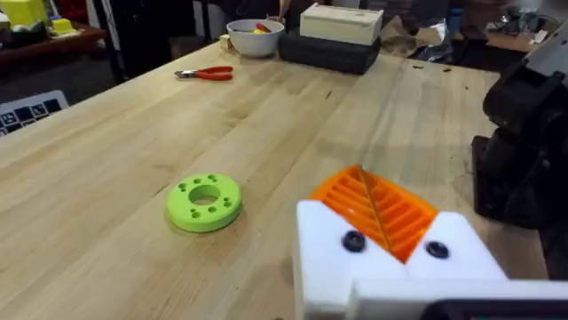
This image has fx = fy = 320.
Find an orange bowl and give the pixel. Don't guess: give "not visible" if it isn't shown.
not visible

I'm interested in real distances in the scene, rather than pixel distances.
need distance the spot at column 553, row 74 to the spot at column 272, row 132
375 mm

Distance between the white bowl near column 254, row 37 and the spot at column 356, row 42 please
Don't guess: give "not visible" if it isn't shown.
251 mm

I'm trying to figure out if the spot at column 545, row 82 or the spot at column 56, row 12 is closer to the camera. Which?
the spot at column 545, row 82

